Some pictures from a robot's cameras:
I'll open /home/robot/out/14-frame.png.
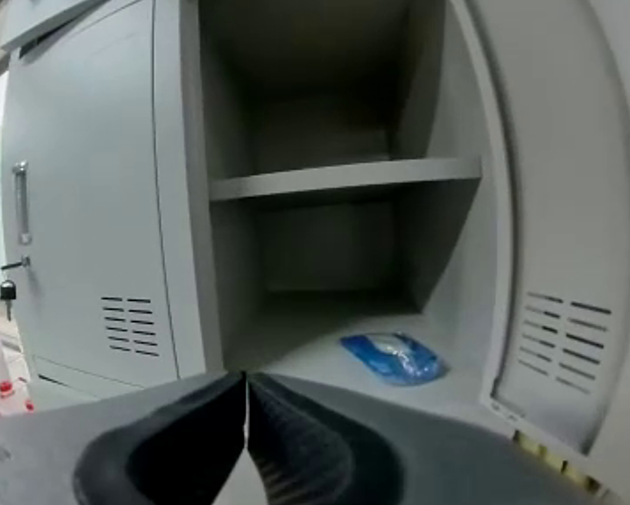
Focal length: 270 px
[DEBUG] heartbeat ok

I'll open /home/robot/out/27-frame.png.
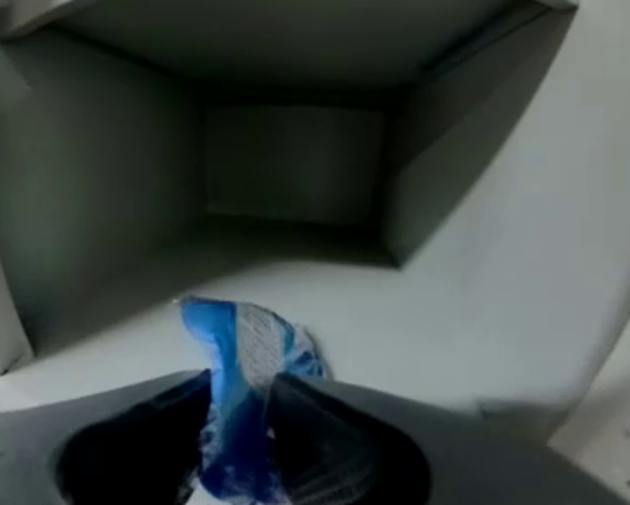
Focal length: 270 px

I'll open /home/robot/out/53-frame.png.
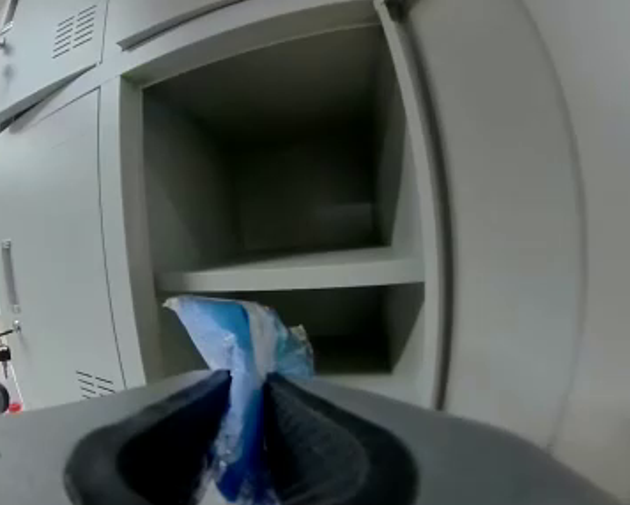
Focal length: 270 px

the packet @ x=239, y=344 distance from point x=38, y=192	33 cm
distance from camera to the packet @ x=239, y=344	11 cm
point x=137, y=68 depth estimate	19 cm
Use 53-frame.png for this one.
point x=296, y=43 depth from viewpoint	23 cm
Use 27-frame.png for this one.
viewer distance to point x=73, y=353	11 cm
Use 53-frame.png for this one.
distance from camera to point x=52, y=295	22 cm
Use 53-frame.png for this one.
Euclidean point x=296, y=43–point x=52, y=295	40 cm
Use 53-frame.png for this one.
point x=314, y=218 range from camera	60 cm
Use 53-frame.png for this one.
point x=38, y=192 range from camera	21 cm
